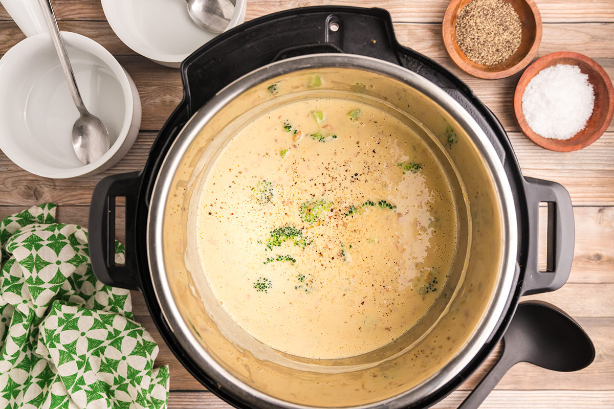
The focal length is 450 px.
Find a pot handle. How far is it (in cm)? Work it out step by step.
Pixel: (107, 230)
Opposite edges: (113, 286), (114, 175)
Size in the image = √((114 − 113)² + (286 − 175)²) = 111 px
True size ≈ 7.9 cm
Distance from the camera = focal length × true size / size in the image = 450 × 7.9 / 111 = 32.0 cm
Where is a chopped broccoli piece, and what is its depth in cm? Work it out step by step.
Pixel: (286, 236)
Opposite edges: (266, 239), (310, 242)
Size in the image = √((310 − 266)² + (242 − 239)²) = 44 px
True size ≈ 3.9 cm
Distance from the camera = focal length × true size / size in the image = 450 × 3.9 / 44 = 39.9 cm
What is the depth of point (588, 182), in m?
0.413
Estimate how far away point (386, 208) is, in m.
0.392
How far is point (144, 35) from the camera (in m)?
0.392
